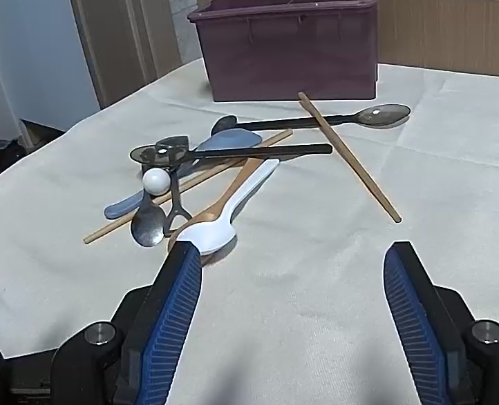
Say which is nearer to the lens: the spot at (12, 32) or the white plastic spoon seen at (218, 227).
It looks like the white plastic spoon seen at (218, 227) is nearer.

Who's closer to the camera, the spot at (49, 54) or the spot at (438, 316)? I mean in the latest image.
The spot at (438, 316), it seems.

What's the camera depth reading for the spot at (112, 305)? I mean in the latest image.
Looks like 24.7 centimetres.

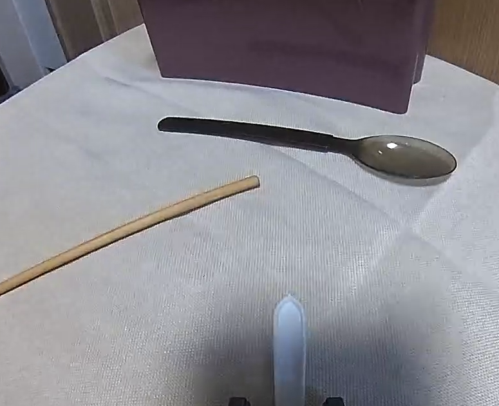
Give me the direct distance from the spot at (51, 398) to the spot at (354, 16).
22.2 centimetres or so.

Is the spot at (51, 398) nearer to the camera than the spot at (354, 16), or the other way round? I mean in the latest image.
The closer one is the spot at (51, 398).

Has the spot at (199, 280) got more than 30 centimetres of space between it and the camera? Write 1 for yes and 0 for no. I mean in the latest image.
0

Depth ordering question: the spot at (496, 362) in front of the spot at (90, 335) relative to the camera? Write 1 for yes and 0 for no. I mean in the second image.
1

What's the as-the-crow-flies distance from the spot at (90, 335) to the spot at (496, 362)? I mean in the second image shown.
About 15.5 centimetres, straight-line.

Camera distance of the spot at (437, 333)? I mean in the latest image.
Looks like 12.4 centimetres.

